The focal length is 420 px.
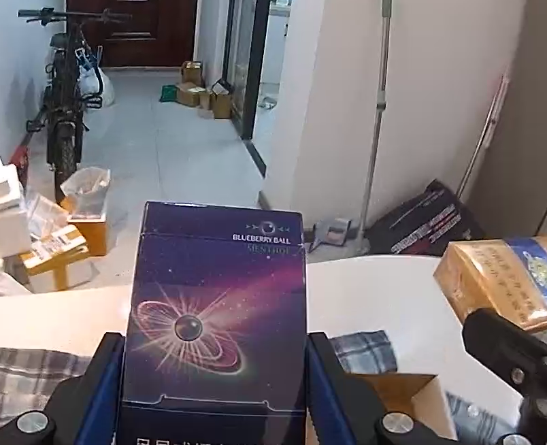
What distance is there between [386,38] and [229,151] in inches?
51.38

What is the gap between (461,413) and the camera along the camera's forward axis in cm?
32.2

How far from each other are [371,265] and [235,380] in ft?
1.334

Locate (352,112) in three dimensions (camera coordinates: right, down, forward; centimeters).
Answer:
(29.0, -39.0, 144.7)

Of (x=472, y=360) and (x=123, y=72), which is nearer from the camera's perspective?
(x=472, y=360)

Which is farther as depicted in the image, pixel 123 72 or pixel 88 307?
pixel 123 72

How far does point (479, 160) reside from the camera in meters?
1.750

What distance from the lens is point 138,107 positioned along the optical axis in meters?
2.812

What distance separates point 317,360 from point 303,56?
4.752 ft

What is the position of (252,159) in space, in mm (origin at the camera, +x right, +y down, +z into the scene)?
(-115, -359, 2372)

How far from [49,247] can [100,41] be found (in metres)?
2.882

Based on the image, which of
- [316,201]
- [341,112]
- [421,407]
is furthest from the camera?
[316,201]

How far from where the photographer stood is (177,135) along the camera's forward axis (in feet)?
8.221

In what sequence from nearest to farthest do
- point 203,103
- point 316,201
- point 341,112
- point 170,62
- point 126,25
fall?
point 341,112, point 316,201, point 203,103, point 126,25, point 170,62

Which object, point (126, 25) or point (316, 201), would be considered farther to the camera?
point (126, 25)

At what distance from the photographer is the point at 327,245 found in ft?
5.672

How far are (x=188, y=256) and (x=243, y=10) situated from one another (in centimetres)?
265.3

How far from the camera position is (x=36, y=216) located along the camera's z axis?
4.546 feet

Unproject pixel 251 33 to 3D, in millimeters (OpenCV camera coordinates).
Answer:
(-102, -1103, 2262)

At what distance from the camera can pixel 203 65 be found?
3295 millimetres

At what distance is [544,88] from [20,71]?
2608 millimetres

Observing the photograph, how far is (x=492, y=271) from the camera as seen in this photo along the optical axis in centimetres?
15.5

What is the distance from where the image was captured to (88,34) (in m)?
3.272
